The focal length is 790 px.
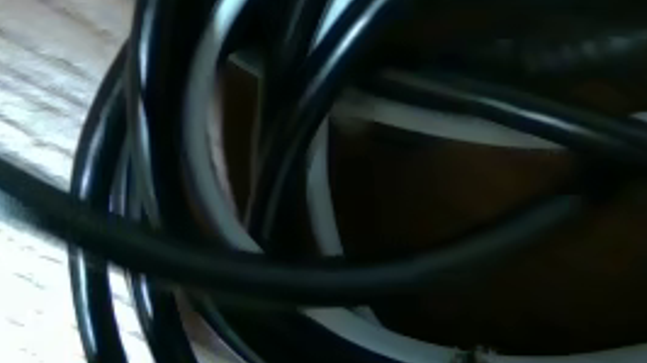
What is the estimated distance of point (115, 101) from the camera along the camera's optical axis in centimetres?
9.8

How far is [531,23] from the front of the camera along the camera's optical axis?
0.316ft

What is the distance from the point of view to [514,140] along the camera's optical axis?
0.097 metres

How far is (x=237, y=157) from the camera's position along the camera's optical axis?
0.106 m

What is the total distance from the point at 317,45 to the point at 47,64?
0.037 m

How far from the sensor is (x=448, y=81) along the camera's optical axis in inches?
3.73

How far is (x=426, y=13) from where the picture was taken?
0.318ft

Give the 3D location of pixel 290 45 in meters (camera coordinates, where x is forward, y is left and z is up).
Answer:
(0.091, 0.004, 0.016)

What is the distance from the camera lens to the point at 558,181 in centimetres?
10.2

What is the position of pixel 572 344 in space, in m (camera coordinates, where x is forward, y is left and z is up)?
(0.113, -0.034, -0.022)

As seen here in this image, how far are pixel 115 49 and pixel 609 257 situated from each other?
2.82 inches

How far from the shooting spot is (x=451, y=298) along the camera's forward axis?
0.110 meters

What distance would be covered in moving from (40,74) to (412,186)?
5.2 centimetres

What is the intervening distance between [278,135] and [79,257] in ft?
0.114

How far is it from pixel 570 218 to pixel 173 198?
0.048 meters

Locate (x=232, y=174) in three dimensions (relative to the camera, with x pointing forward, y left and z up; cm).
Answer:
(10.6, 1.2, 0.1)

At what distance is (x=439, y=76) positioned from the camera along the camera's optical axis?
0.095 m

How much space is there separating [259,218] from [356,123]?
0.018 metres
